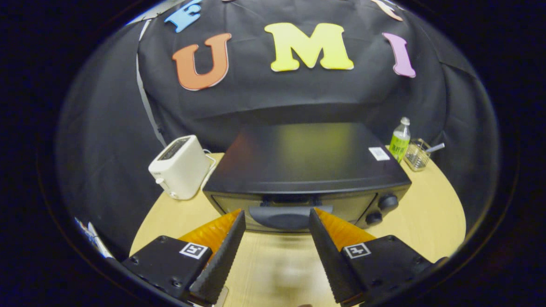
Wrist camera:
**So which is further, the black toaster oven @ (302, 170) or the spot at (370, 79)?**
spot at (370, 79)

**Is the spot at (180, 79) or the spot at (273, 191) the nearer one?**
spot at (273, 191)

**Looking at this photo, is the spot at (284, 50) farther from the camera than the white toaster @ (178, 166)?**
yep

**What is the depth value of the spot at (376, 118) in inches?**
23.6

**I want the one farther from the camera, the spot at (197, 82) or the spot at (196, 203).**
spot at (197, 82)

**The spot at (284, 50) to the white toaster @ (178, 166), how far in inches?**
25.7

**Give me the direct distance from the spot at (273, 191) to the spot at (196, 203). Give it in inches.**
12.8

